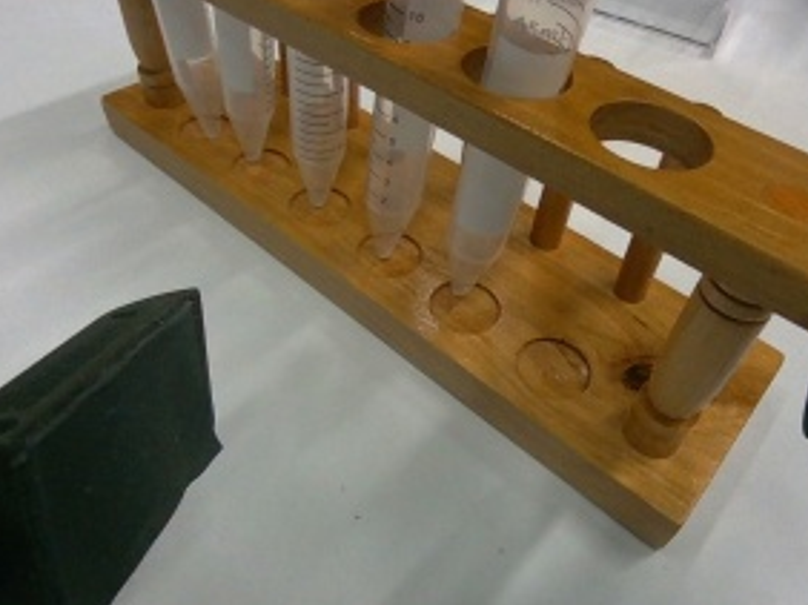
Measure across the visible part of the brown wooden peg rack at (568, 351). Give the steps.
Real size ≈ 22.8 cm
Edge pixels: (141, 77), (776, 370)
Size in the image = √((776 − 141)² + (370 − 77)²) = 699 px
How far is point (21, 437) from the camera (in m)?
0.06
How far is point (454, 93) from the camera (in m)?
0.12
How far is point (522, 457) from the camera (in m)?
0.16
